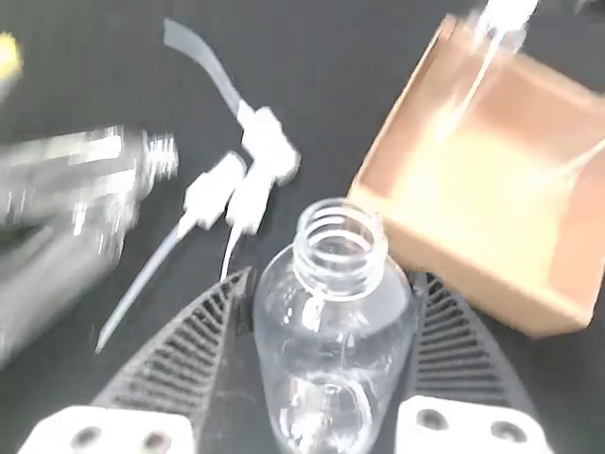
### Looking at this photo, what's the depth of the surface at [465, 426]?
[a] 7.4 cm [b] 11.4 cm
a

### Looking at this photo, what's the depth of the surface at [481, 394]?
[a] 8.4 cm [b] 16.2 cm
a

### Looking at this photo, what's the depth of the surface at [585, 51]?
[a] 99.5 cm [b] 64.0 cm [c] 41.1 cm [d] 26.4 cm
c

